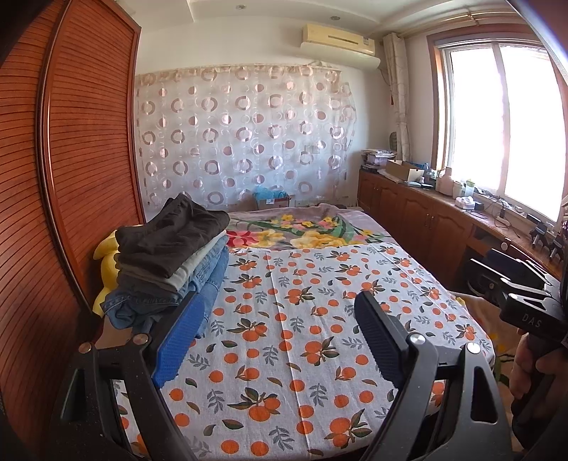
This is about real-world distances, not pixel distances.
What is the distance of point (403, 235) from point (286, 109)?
1550mm

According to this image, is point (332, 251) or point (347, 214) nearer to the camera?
point (332, 251)

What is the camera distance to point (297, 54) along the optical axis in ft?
5.129

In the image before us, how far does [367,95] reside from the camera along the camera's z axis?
1851mm

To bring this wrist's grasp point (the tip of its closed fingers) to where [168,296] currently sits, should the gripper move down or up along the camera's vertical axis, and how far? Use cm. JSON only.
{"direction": "down", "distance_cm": 3.9}

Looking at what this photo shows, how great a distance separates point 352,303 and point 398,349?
0.343 meters

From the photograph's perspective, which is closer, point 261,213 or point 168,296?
point 168,296

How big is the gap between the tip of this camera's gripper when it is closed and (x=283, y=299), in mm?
276

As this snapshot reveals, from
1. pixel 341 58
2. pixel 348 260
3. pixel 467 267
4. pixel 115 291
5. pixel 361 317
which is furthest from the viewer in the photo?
pixel 341 58

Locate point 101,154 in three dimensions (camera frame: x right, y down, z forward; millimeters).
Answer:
(-766, -368, 660)

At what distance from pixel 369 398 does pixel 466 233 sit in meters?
1.368

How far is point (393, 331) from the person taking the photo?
0.074 metres

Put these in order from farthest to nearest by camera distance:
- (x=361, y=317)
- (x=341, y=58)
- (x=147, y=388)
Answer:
(x=341, y=58), (x=361, y=317), (x=147, y=388)

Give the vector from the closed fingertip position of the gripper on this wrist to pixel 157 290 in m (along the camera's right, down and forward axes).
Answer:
(-0.157, 0.031, 0.119)

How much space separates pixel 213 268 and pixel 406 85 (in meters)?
2.414

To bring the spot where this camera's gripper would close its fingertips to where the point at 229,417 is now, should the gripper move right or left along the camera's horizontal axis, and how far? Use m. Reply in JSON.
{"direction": "left", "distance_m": 0.058}

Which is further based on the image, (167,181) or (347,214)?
(167,181)

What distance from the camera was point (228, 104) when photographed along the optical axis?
169.0 centimetres

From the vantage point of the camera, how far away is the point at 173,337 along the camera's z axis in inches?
2.92

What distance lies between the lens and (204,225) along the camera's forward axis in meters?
0.349

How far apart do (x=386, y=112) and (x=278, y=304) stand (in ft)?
8.274

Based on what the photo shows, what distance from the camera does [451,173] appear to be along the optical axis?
1.299 meters

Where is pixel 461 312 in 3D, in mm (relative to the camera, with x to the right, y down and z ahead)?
(382, 154, 322)

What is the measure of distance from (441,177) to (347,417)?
189.8 centimetres

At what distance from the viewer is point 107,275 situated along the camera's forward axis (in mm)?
574

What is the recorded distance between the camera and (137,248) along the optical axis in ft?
0.837

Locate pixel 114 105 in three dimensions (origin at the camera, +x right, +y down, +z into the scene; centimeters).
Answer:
(-79.2, -64.7, 68.1)
